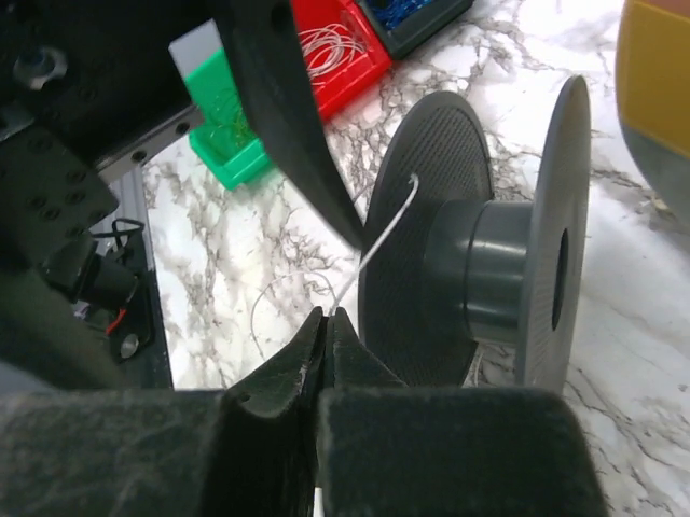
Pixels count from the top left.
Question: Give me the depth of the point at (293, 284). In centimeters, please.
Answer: 44.1 cm.

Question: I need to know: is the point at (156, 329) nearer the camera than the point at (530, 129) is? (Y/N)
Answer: N.

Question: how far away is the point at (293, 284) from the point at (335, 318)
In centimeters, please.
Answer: 31.6 cm.

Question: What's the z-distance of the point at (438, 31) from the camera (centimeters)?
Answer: 46.9 cm.

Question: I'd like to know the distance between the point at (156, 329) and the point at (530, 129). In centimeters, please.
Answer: 47.1 cm.

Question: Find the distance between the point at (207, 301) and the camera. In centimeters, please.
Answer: 49.5 cm.

